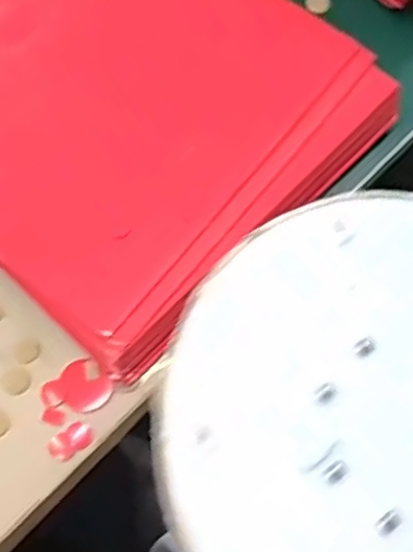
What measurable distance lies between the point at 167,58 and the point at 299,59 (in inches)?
2.98

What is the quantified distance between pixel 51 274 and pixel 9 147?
7.9cm

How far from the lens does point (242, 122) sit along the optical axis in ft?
1.333

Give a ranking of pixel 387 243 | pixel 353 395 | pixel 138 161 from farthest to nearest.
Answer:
pixel 138 161 > pixel 387 243 > pixel 353 395

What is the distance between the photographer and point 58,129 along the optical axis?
0.394 meters

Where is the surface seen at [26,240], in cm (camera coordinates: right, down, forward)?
(-9.5, -1.8, 36.6)

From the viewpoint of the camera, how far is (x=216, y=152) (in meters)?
0.399

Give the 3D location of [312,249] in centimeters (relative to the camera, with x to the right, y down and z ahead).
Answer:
(4.5, -1.1, 29.9)

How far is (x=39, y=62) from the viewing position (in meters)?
0.410

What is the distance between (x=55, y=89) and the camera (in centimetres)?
40.6

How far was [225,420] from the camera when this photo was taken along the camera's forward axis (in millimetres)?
262

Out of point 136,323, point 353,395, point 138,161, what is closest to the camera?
point 353,395

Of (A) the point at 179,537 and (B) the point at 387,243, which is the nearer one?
(A) the point at 179,537

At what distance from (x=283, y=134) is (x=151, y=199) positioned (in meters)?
0.085

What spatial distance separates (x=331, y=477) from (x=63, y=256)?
0.600ft

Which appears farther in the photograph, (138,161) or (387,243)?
(138,161)

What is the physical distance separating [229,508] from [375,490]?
5.7 centimetres

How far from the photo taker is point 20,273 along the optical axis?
0.365 meters

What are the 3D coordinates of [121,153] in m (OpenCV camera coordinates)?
(-0.047, -0.067, 0.390)

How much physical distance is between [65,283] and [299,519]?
0.574ft

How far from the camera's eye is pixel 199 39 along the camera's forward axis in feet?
1.374

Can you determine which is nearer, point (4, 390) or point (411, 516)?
point (411, 516)

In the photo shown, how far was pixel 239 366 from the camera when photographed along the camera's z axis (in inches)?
10.74
